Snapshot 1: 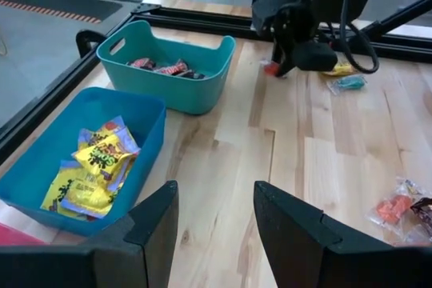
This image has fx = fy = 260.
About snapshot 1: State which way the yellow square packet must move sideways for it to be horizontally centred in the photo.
right
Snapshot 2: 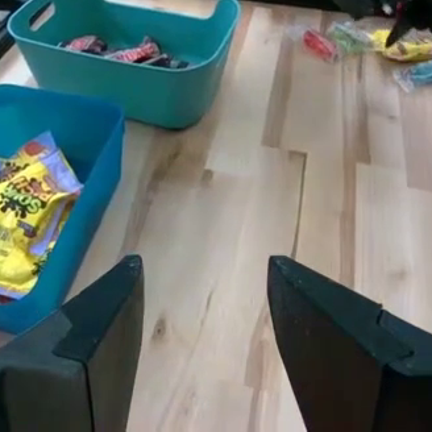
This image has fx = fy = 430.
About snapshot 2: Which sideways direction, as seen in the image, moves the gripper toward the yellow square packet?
left
